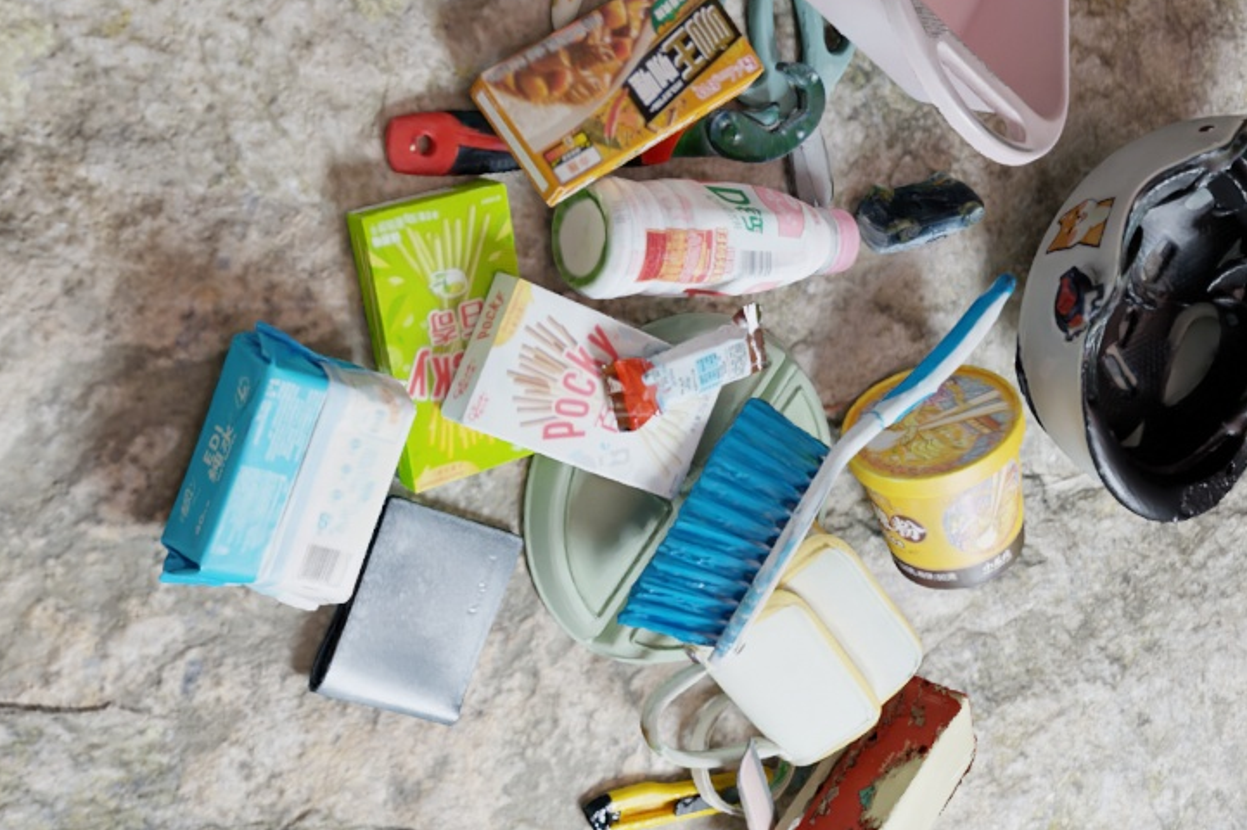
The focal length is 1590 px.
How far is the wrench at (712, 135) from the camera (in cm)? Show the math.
Edges: (388, 163), (824, 105)
Actual span across the line of sight ≈ 24.6 cm
Apparent span = √((824 - 388)² + (163 - 105)²) = 440 px
Depth = focal length · actual span / apparent span = 1590 · 24.6 / 440 = 88.9 cm
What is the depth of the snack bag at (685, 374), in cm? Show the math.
Edges: (611, 400), (761, 335)
Actual span across the line of sight ≈ 9.2 cm
Apparent span = √((761 - 611)² + (400 - 335)²) = 163 px
Depth = focal length · actual span / apparent span = 1590 · 9.2 / 163 = 89.7 cm
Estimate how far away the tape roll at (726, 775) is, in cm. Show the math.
Edges: (696, 710), (784, 796)
Actual span across the line of sight ≈ 8.3 cm
Apparent span = √((784 - 696)² + (796 - 710)²) = 123 px
Depth = focal length · actual span / apparent span = 1590 · 8.3 / 123 = 107.3 cm
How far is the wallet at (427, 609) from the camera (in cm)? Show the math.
Edges: (453, 514), (379, 709)
Actual span across the line of sight ≈ 11.9 cm
Apparent span = √((453 - 379)² + (709 - 514)²) = 209 px
Depth = focal length · actual span / apparent span = 1590 · 11.9 / 209 = 90.5 cm
